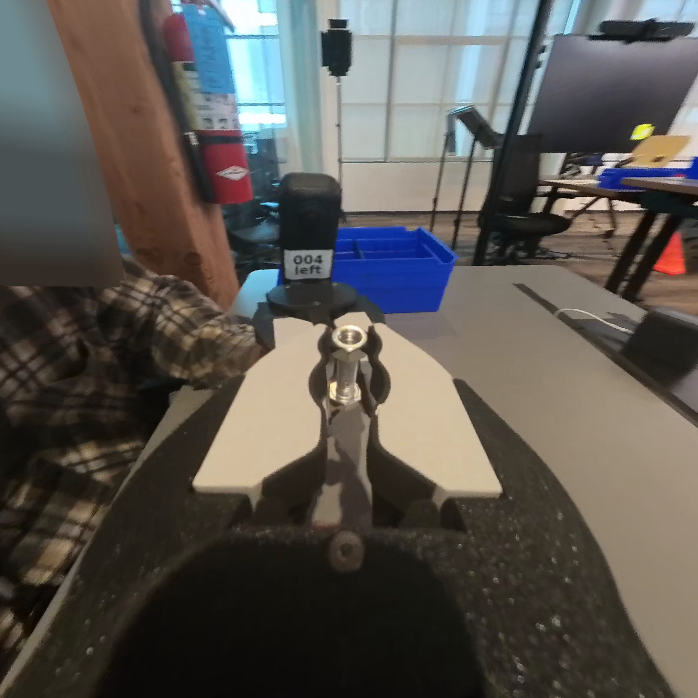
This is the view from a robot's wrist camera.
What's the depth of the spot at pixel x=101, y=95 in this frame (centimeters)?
52.7

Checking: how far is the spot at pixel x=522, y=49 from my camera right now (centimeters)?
392.7

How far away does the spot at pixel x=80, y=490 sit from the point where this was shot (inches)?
9.8

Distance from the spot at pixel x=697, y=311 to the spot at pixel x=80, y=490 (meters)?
3.385

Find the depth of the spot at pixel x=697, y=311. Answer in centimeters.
214.2

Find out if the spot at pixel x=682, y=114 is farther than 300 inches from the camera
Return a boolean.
false

